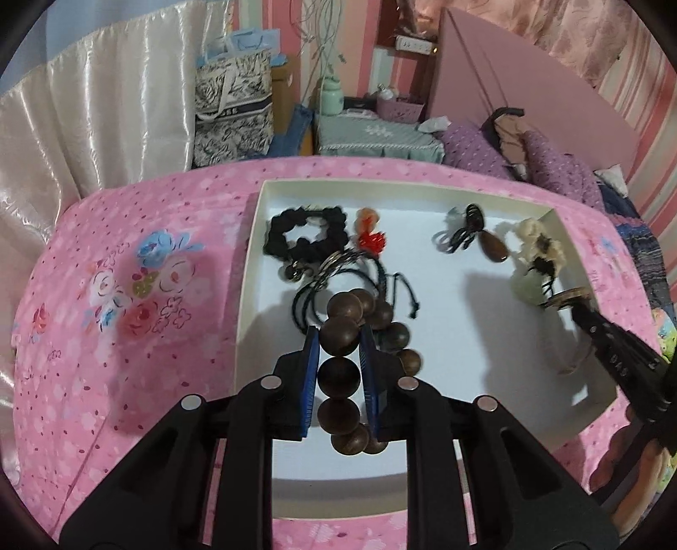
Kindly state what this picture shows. The picture shows a gripper positioned at a string of brown beads in a white tray of jewellery and small ornaments, within a bedroom.
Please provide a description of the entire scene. A white tray holding beaded bracelets, dark cords and small ornaments rests on a pink floral cloth, while two dark gripper jaws with blue inner faces reach towards a string of brown beads. A second dark gripper, with a hand close by, enters from the right and is at a ring-shaped item. Behind the table are a patterned bag, a small covered table, a pink headboard with purple pillows and striped walls.
Depth reading at point (420, 413)? Round it. Tell me briefly. The camera sees point (420, 413) at a depth of 6 cm.
Please estimate how far point (179, 116) lies from the white tray @ (250, 270). Round it. Use a full sentence. The actual distance between point (179, 116) and the white tray @ (250, 270) is close to 50 cm.
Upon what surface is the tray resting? It is resting on a surface covered with a pink floral cloth.
